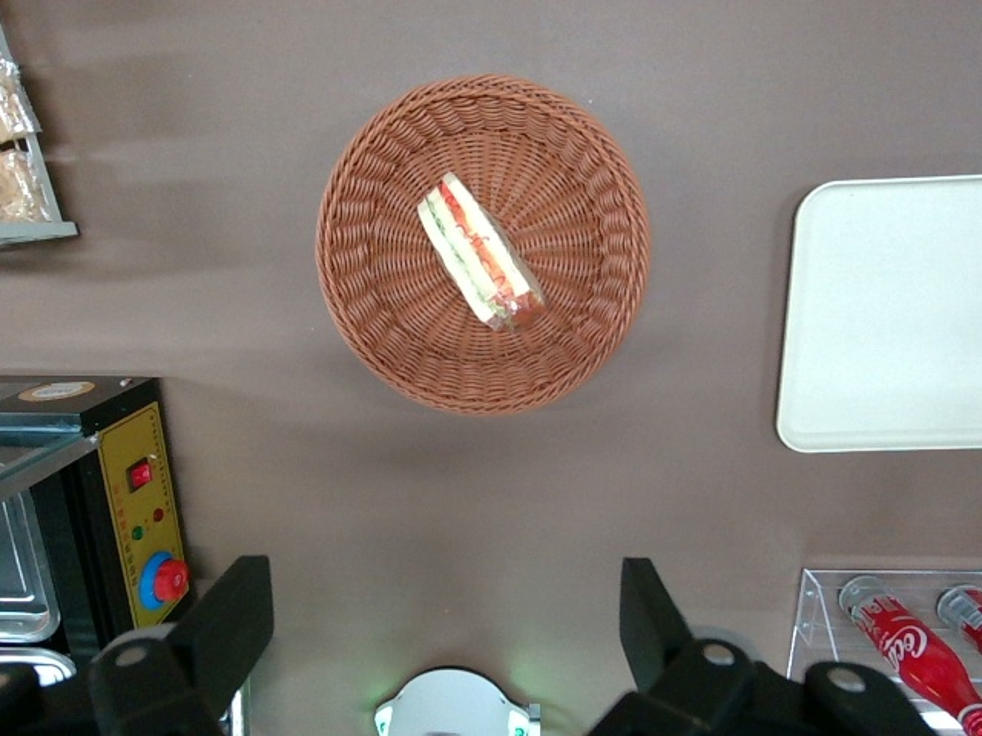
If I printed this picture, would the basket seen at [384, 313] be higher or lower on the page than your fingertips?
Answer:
The basket seen at [384, 313] is higher in the picture.
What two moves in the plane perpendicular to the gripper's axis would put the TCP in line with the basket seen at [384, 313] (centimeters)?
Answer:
In the gripper's frame, pointing the fingers straight at the basket seen at [384, 313] calls for a shift of 9.3 cm to the left and 4.3 cm up.
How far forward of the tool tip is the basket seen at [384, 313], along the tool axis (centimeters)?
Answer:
42.9 cm forward.
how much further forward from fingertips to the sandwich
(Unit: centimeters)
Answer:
About 33.5 cm.
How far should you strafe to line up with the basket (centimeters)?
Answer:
9.3 cm to the left, more or less.
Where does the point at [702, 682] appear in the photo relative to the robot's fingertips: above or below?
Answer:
The point at [702, 682] appears below the robot's fingertips in the photo.
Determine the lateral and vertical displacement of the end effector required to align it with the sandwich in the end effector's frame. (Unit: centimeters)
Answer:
Go 0.1 cm to the right and 9.6 cm up.
